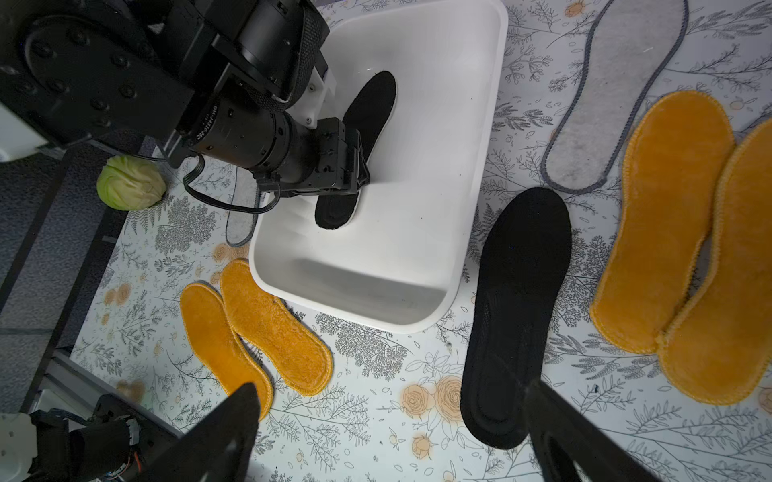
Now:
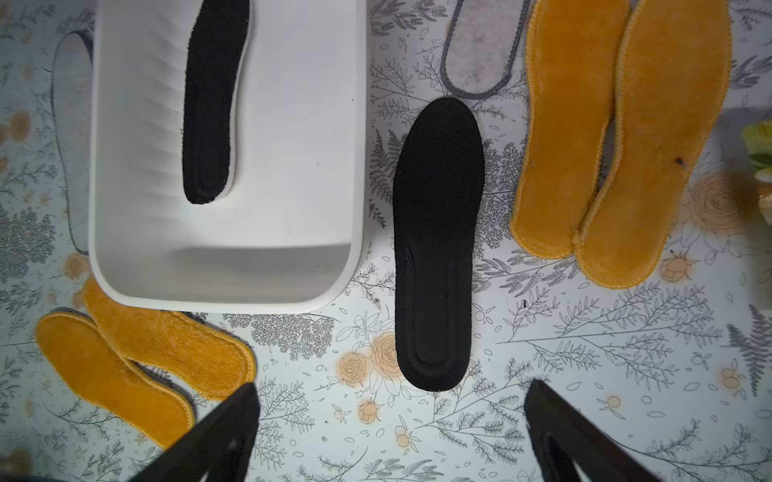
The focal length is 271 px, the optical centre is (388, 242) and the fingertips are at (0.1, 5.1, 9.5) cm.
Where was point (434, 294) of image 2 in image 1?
[505, 353]
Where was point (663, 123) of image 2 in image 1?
[765, 251]
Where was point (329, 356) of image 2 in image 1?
[396, 381]
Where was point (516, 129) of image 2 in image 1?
[606, 225]
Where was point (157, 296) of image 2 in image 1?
[285, 290]
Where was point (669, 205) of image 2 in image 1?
[769, 331]
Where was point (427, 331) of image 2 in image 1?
[493, 386]
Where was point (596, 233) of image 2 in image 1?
[683, 339]
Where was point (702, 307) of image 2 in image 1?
out of view
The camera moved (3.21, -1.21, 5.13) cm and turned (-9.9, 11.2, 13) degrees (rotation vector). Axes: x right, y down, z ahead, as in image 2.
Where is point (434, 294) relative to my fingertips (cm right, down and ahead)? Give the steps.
Match in image 1: (505, 353)
Lens distortion: small
Without the rotation = (505, 353) rotated by (9.9, -11.2, -13) degrees = (457, 276)
Disparity in x = 457 − 434 = 23 px
Pixels from centre = 457 − 388 = 69 px
Depth = (focal length × move right − pixels from centre × move ahead) / disparity = (271 × 3.21 − 69 × 5.13) / 23 = (869.91 − 353.97) / 23 = 515.94 / 23 = 22.4 cm
Right of the camera ≈ 3.8 cm
Down from the camera ≈ 4.0 cm
From the fingertips = (right, down, depth) − fingertips = (3.8, 4.0, 22.4) − (0.1, 5.1, 9.5) = (3.7, -1.1, 12.9) cm
Between the fingers? no
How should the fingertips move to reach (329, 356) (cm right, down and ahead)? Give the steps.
Match in image 1: (396, 381)
Lens distortion: small
Without the rotation = (396, 381) rotated by (9.9, -11.2, -13) degrees = (368, 328)
Disparity in x = 368 − 329 = 39 px
Pixels from centre = 368 − 388 = -20 px
Depth = (focal length × move right − pixels from centre × move ahead) / disparity = (271 × 3.21 − (-20) × 5.13) / 39 = (869.91 − (-102.6)) / 39 = 972.51 / 39 = 24.9 cm
Right of the camera ≈ -5.4 cm
Down from the camera ≈ 9.7 cm
From the fingertips = (right, down, depth) − fingertips = (-5.4, 9.7, 24.9) − (0.1, 5.1, 9.5) = (-5.5, 4.6, 15.4) cm
Between the fingers? no
